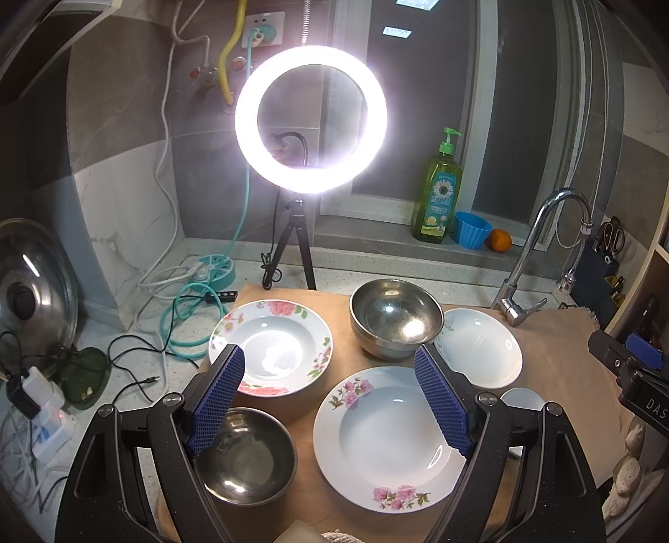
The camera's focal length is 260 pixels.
Give me the range from the camera to pixel column 444, row 410.
A) 0.051 m
B) 0.079 m
=> B
Could you estimate how far pixel column 151, row 320 is from the camera?
A) 0.195 m
B) 2.054 m
C) 0.427 m
D) 0.937 m
=> C
Distance from pixel column 397, row 485 to pixel column 470, row 366?
A) 0.233 m
B) 0.502 m
=> A
What distance is pixel column 484, row 194 from the camera at?
A) 1.299 m
B) 0.142 m
C) 0.621 m
D) 0.297 m
=> C
